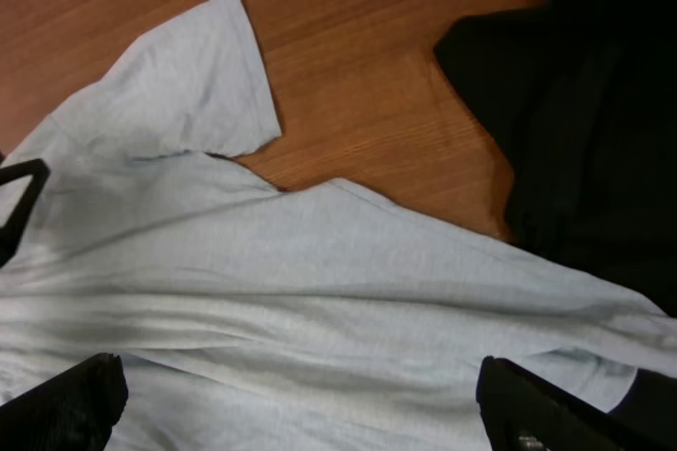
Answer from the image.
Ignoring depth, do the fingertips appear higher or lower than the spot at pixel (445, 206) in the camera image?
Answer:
Lower
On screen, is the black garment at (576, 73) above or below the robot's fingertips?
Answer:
Above
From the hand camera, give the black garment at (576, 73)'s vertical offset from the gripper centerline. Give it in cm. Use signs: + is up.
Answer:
4.8
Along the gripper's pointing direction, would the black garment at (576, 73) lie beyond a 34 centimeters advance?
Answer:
No
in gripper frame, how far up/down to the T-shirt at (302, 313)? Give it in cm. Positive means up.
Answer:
-13.8
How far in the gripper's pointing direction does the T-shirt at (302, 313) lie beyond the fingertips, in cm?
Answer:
21.0
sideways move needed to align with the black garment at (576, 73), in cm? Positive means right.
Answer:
21.1
